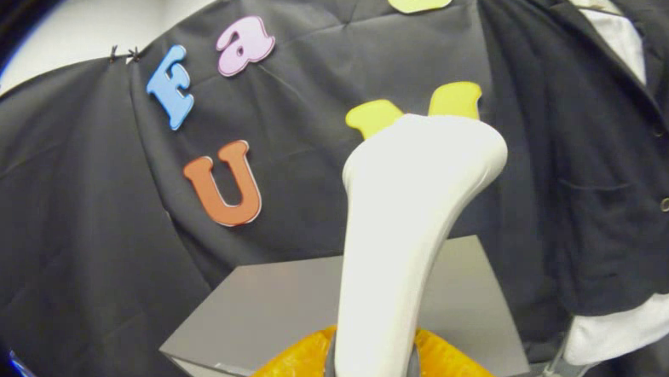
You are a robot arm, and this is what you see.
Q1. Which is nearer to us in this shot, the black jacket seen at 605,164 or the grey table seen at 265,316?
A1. the black jacket

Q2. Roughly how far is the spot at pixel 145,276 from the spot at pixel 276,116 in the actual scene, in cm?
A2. about 75.5 cm

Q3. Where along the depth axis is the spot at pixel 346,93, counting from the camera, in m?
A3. about 0.720 m

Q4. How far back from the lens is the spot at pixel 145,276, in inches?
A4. about 29.0 in

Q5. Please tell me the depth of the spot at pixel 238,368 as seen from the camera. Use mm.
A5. about 258 mm

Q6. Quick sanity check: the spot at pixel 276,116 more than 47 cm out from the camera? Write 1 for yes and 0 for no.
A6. 1

